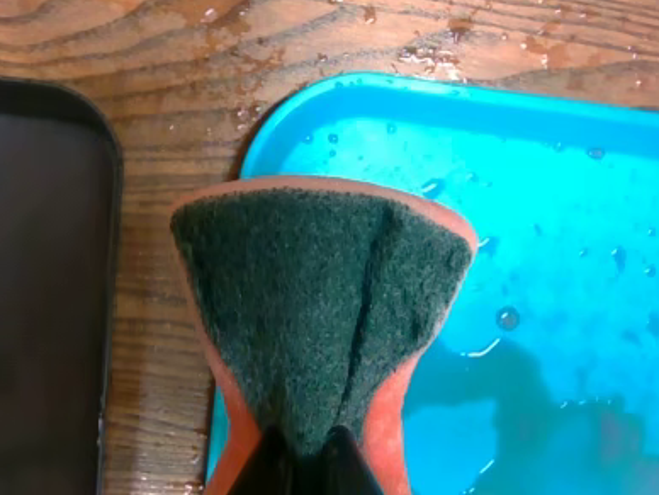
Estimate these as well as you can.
Q1. At what distance from the camera does the sponge at x=320, y=291 appear (centimetres)? Roughly is fine. Leave out the unit.
A1. 9

Q2. Range to the tray at x=608, y=223 (centimetres)? Roughly is fine. Leave out the unit.
A2. 24

Q3. Please report the distance between the lens and point x=578, y=55. Give it in centimetres. Roughly is fine. Leave out the unit.
A3. 23

Q4. Please estimate how far point x=252, y=28 lies from the tray at x=608, y=223. Give it in centimetres. Roughly is fine. Leave out the unit.
A4. 17

Q5. From this vantage point, how far off is point x=97, y=344 (centimetres)? Roughly is fine. Leave out the unit.
A5. 22

